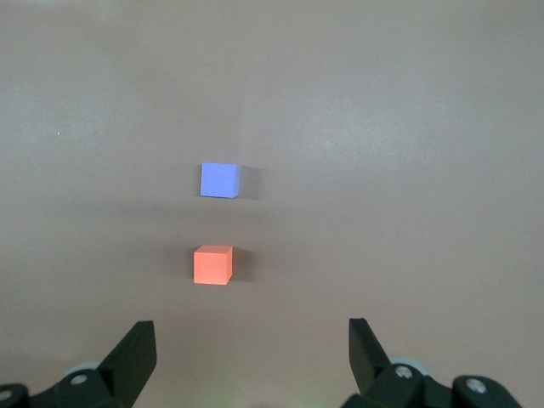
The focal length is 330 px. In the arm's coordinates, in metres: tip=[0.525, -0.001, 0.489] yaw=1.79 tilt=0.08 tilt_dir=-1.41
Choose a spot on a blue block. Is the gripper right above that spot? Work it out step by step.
Blue block: pixel (219, 182)
Where the gripper would land: (286, 207)
Gap right in the image ≈ -0.117 m
Gap up in the image ≈ 0.054 m
Image right, in the arm's axes = (cos(yaw), sin(yaw)) = (cos(1.79), sin(1.79)) = (-0.217, 0.976)
Image up, in the arm's axes = (-sin(yaw), cos(yaw)) = (-0.976, -0.217)
Move = gap right × image right + gap up × image up = -0.117 × (-0.217, 0.976) + 0.054 × (-0.976, -0.217) = (-0.027, -0.126) m
Target = tip + move = (0.525, -0.001) + (-0.027, -0.126) = (0.498, -0.127) m
Length of the move = √((-0.027)² + (-0.126)²) = 0.129 m
Lined up (within 0.02 m)? 0.129 ≥ 0.02, so no
